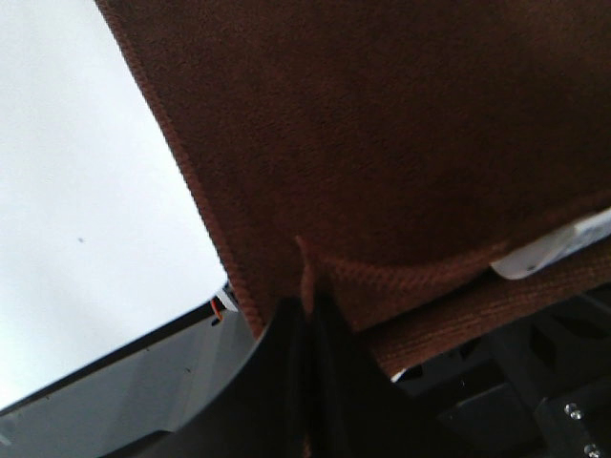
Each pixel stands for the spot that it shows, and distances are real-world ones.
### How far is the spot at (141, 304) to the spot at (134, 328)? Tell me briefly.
Best guess: 1.9 centimetres.

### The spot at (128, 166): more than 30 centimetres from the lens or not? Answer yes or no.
no

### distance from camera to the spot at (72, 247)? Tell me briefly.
It's roughly 27.9 centimetres from the lens.

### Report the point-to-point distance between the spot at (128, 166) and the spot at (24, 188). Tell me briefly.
approx 6.0 centimetres

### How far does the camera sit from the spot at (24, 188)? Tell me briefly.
Looks like 26.5 centimetres.

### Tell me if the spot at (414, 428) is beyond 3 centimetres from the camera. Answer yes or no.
yes

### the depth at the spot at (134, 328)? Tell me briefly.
30.2 centimetres.

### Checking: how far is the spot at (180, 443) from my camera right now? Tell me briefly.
It's 6.2 centimetres away.

